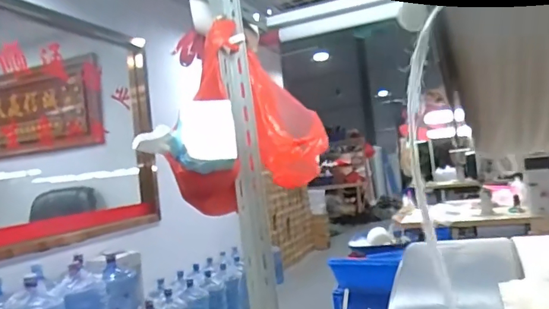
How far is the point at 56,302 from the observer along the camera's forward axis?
1.992 meters

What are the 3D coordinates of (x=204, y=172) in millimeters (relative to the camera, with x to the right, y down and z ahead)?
(-92, 24, 607)

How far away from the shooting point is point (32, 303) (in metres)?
1.894

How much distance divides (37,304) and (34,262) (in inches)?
16.02

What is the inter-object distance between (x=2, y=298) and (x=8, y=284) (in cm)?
6.3

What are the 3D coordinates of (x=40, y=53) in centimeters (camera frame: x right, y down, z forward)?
(-133.6, -57.8, 262.1)

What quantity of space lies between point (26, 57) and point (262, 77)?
90.38 inches

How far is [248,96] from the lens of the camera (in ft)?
2.305

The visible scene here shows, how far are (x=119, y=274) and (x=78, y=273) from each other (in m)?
0.281

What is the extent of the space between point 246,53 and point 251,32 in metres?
0.131

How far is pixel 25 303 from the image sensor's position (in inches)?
73.13

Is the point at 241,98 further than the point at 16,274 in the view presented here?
No

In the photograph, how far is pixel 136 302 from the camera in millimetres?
2533

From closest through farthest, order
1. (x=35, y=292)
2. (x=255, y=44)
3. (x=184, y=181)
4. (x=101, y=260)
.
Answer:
(x=184, y=181)
(x=255, y=44)
(x=35, y=292)
(x=101, y=260)

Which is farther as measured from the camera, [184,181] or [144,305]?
[144,305]

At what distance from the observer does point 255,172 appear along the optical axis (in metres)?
0.705

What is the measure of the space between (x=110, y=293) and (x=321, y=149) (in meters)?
2.006

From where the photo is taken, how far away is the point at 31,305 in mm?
1888

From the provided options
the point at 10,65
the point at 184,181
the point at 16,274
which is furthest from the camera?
the point at 10,65

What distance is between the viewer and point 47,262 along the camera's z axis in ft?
7.521

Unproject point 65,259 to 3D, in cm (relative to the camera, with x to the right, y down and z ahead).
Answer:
(-111.2, 56.0, 244.2)

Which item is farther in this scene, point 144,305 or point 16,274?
point 144,305

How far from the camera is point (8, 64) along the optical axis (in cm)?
240.4
